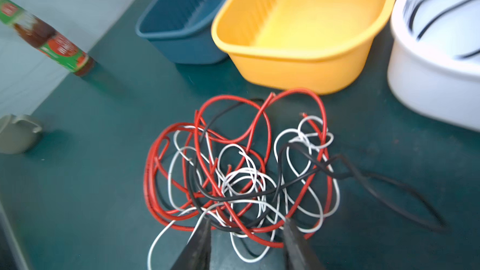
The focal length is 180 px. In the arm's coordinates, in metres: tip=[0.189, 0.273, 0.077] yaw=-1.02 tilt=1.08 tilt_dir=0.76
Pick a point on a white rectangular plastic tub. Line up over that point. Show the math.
White rectangular plastic tub: pixel (446, 87)
Where the gripper would land: (270, 238)
Error right in the picture: about 0.127 m
Error up in the picture: about 0.073 m
Picture right, in the arm's axes = (cos(yaw), sin(yaw)) = (cos(-1.02), sin(-1.02)) = (0.523, -0.852)
Picture up, in the arm's axes = (-sin(yaw), cos(yaw)) = (0.852, 0.523)
Move = error right * picture right + error up * picture up = 0.127 * (0.523, -0.852) + 0.073 * (0.852, 0.523) = (0.129, -0.070) m
New position = tip + move = (0.189, 0.273) + (0.129, -0.070) = (0.318, 0.203) m
Length of the move = sqrt(0.129^2 + (-0.070)^2) = 0.147 m
Lined up before moving (within 0.02 m)? 0.147 >= 0.02, so no
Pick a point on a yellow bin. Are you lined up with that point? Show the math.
Yellow bin: pixel (298, 23)
Where the gripper would land: (270, 238)
Error right in the picture: about 0.058 m
Error up in the picture: about 0.243 m
Picture right, in the arm's axes = (cos(yaw), sin(yaw)) = (cos(-1.02), sin(-1.02)) = (0.523, -0.852)
Picture up, in the arm's axes = (-sin(yaw), cos(yaw)) = (0.852, 0.523)
Move = error right * picture right + error up * picture up = 0.058 * (0.523, -0.852) + 0.243 * (0.852, 0.523) = (0.237, 0.078) m
New position = tip + move = (0.189, 0.273) + (0.237, 0.078) = (0.426, 0.351) m
Length of the move = sqrt(0.237^2 + 0.078^2) = 0.250 m
Lined up (within 0.02 m)? 0.250 >= 0.02, so no
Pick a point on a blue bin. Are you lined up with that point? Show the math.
Blue bin: pixel (175, 21)
Where the gripper would land: (270, 238)
Error right in the picture: about -0.146 m
Error up in the picture: about 0.323 m
Picture right, in the arm's axes = (cos(yaw), sin(yaw)) = (cos(-1.02), sin(-1.02)) = (0.523, -0.852)
Picture up, in the arm's axes = (-sin(yaw), cos(yaw)) = (0.852, 0.523)
Move = error right * picture right + error up * picture up = -0.146 * (0.523, -0.852) + 0.323 * (0.852, 0.523) = (0.199, 0.293) m
New position = tip + move = (0.189, 0.273) + (0.199, 0.293) = (0.388, 0.566) m
Length of the move = sqrt(0.199^2 + 0.293^2) = 0.354 m
Lined up (within 0.02 m)? 0.354 >= 0.02, so no
